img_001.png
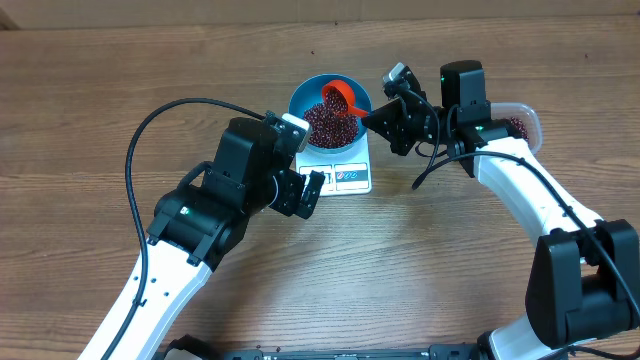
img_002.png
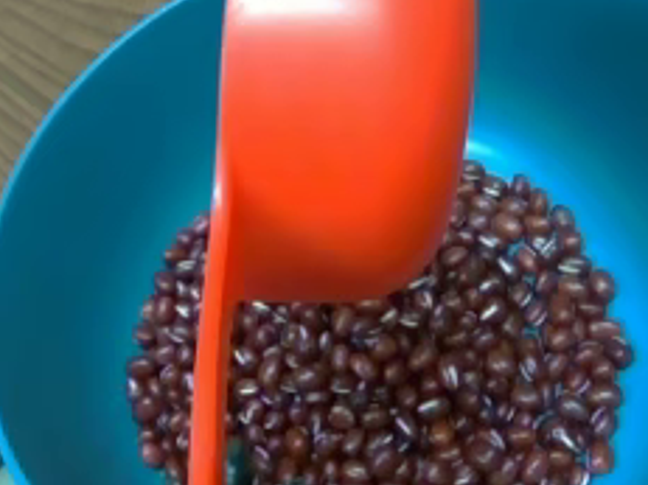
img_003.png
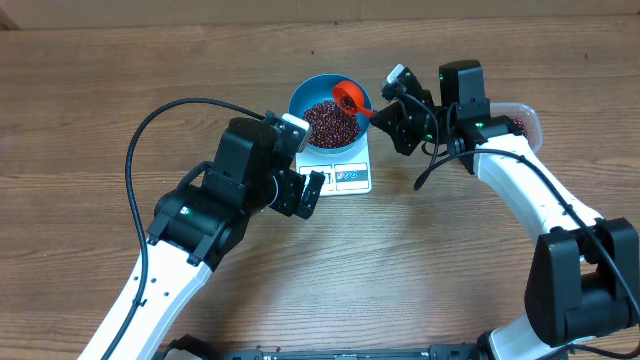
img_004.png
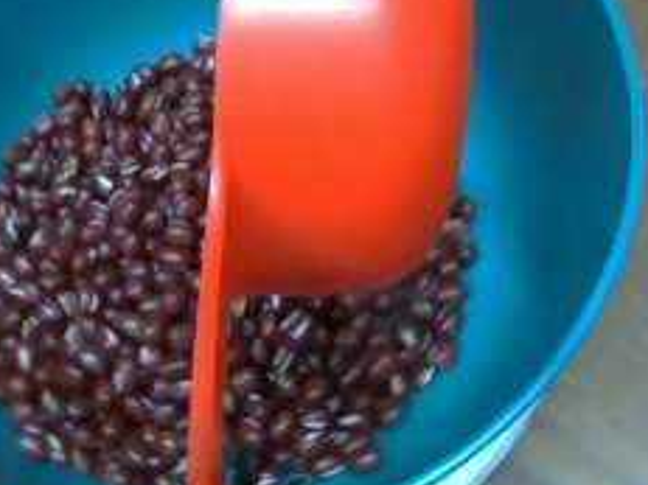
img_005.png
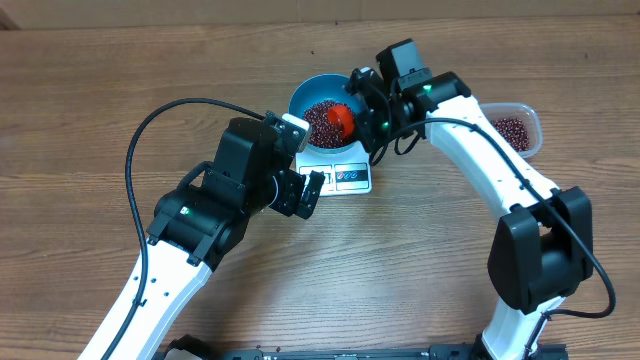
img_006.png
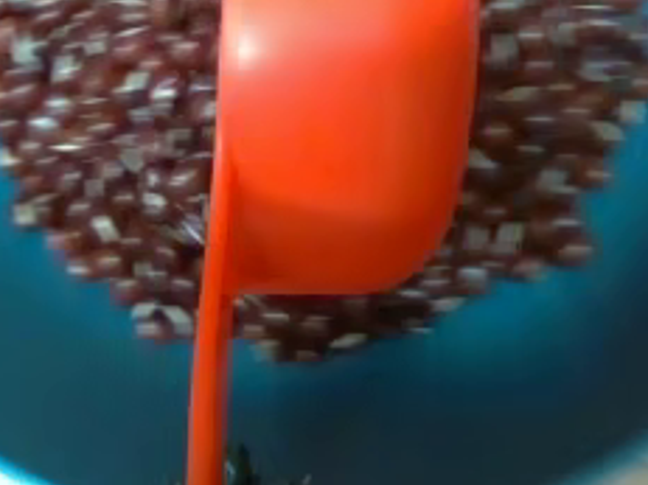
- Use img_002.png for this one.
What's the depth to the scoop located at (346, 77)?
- 10.3 cm.
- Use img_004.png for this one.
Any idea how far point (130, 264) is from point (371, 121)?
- 11.7 cm.
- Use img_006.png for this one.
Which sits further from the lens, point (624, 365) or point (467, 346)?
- Point (467, 346).
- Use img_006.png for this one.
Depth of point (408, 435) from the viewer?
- 13.3 cm.
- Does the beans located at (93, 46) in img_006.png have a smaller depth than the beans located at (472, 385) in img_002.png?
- Yes.
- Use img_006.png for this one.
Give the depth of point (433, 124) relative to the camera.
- 10.6 cm.
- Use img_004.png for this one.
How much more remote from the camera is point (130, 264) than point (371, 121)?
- 10.5 cm.
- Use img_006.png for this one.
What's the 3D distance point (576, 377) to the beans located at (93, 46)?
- 9.7 cm.
